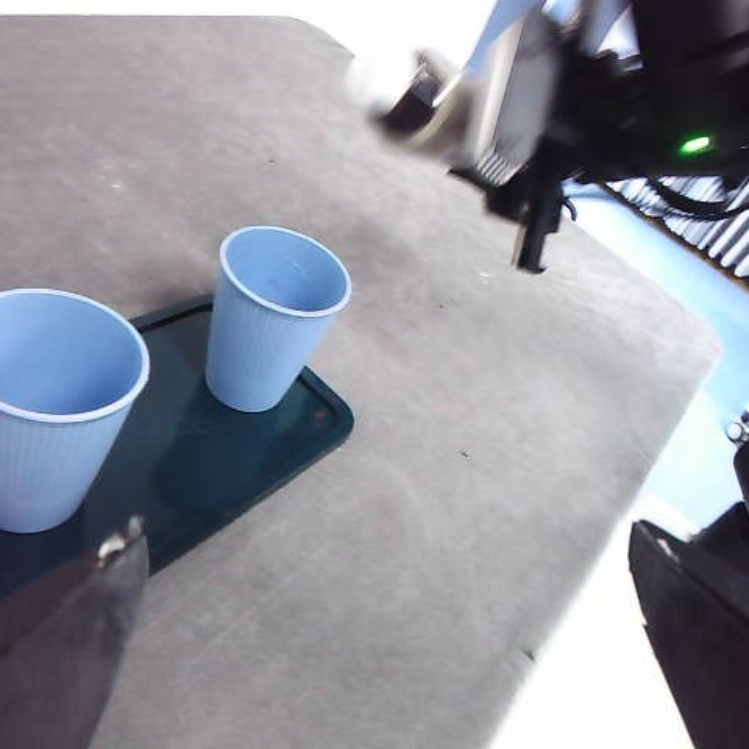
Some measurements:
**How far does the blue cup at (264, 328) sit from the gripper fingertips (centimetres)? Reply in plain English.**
Distance from the fingertips to the blue cup at (264, 328): 31.9 centimeters.

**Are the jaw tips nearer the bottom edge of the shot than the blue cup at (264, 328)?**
Yes.

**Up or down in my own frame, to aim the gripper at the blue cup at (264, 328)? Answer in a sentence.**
Move down.

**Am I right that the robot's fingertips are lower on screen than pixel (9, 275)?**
Yes.

